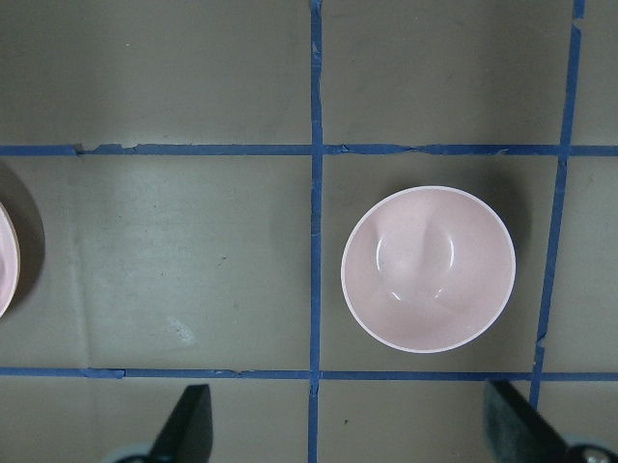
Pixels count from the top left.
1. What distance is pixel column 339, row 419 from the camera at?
49.2 centimeters
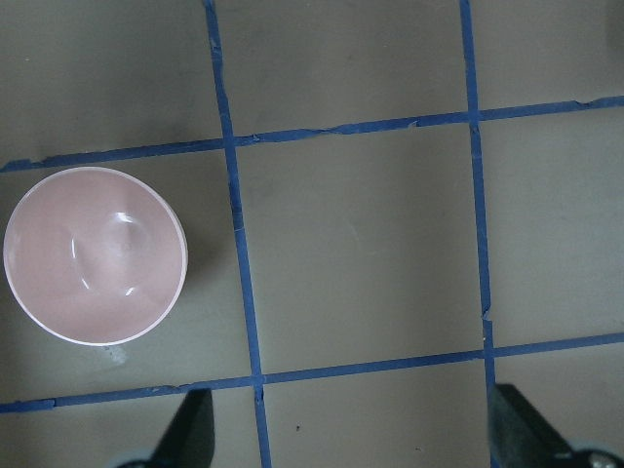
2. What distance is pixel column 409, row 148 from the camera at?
43.6 centimeters
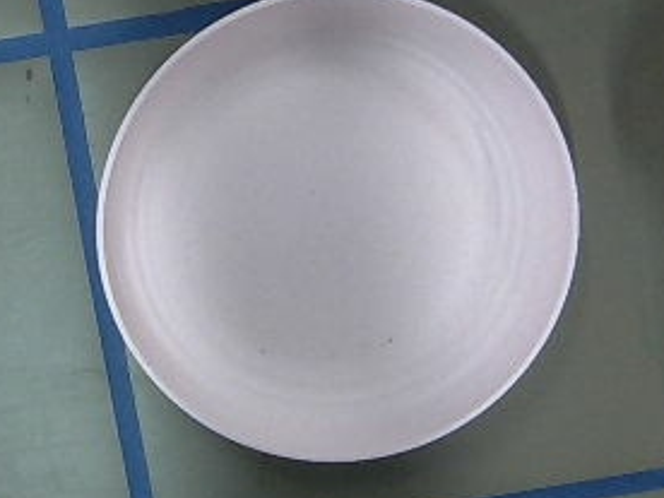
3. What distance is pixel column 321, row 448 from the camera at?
49.3 centimeters
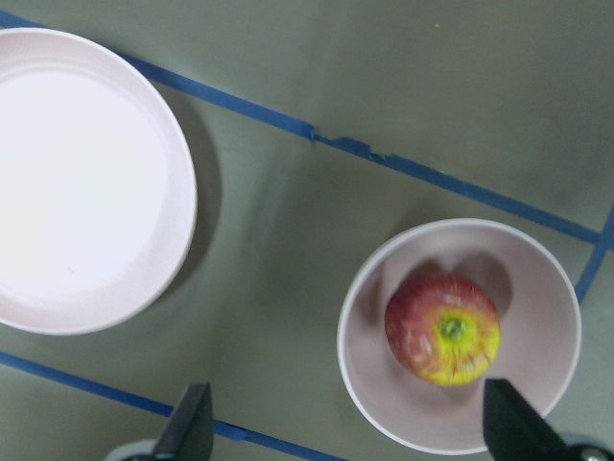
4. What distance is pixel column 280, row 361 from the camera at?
34.3 centimeters
